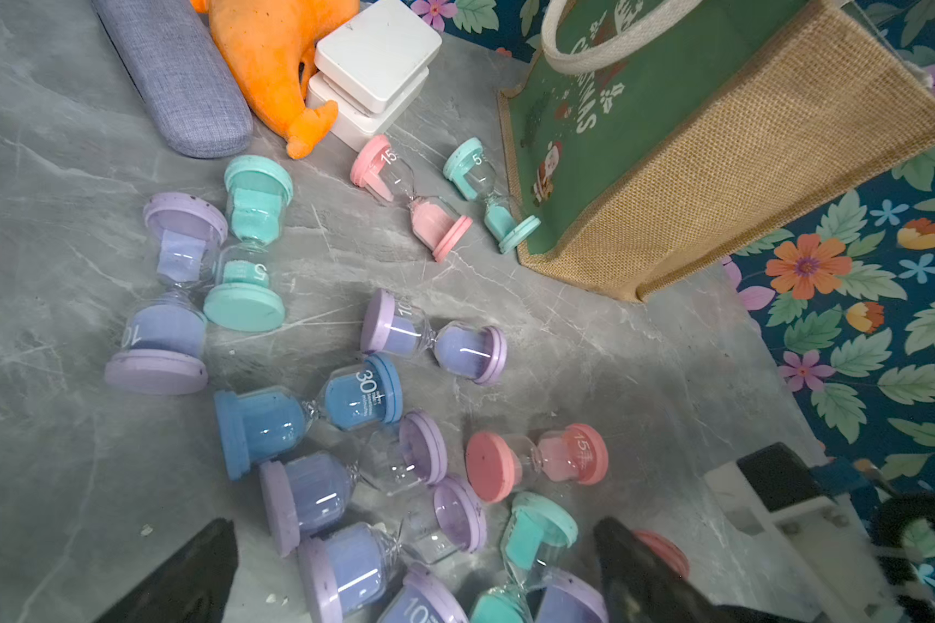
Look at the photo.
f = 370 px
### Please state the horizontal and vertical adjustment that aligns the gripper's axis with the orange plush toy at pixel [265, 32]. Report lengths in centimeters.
11.2 centimeters left and 14.8 centimeters up

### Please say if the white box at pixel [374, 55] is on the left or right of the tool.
Left

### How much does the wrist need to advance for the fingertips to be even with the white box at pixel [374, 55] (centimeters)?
31.0 centimeters

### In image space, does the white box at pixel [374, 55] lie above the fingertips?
Yes

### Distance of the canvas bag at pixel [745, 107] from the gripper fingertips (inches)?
12.1 inches

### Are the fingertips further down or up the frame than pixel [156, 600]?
Up

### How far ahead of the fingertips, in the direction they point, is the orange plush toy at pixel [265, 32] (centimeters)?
26.6 centimeters

